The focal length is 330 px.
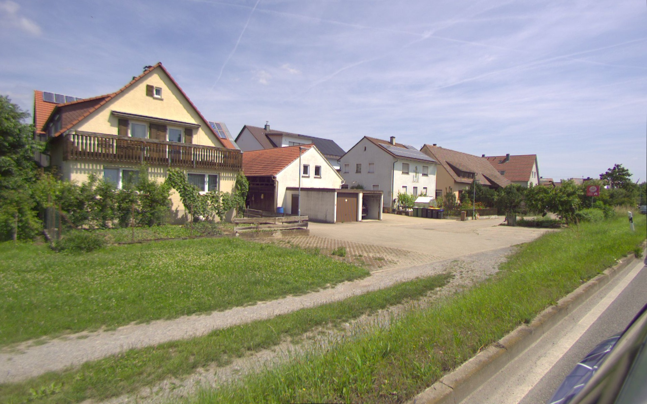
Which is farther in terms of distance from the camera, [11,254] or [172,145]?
[172,145]

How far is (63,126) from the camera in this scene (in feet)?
60.9

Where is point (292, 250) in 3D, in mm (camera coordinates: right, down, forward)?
(-814, 1544, 10293)

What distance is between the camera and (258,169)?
3124cm

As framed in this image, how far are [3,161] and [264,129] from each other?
32.9 metres

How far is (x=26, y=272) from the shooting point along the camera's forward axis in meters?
7.10

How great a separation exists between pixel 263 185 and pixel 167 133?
10544 millimetres

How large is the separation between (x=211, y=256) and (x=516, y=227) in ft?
75.5

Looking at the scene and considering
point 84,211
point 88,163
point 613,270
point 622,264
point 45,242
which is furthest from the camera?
point 88,163

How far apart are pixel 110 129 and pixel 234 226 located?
30.4 feet

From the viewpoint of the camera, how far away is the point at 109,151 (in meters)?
16.7

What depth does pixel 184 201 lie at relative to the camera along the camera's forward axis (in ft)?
60.6

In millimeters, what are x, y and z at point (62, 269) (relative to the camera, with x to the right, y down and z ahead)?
(-5662, 1520, 7376)

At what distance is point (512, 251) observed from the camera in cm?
1282

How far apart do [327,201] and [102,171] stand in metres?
14.5

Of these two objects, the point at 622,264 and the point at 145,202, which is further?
the point at 145,202

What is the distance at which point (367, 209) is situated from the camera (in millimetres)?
28936

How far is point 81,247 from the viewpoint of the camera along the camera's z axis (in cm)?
965

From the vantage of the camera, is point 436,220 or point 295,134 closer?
point 436,220

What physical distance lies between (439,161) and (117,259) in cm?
5100

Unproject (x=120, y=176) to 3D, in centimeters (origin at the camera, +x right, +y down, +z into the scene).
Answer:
(-1036, -110, 1741)

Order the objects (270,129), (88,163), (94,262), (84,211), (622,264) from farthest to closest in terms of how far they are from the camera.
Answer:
(270,129) > (88,163) > (84,211) > (94,262) > (622,264)

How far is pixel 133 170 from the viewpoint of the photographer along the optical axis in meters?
18.0
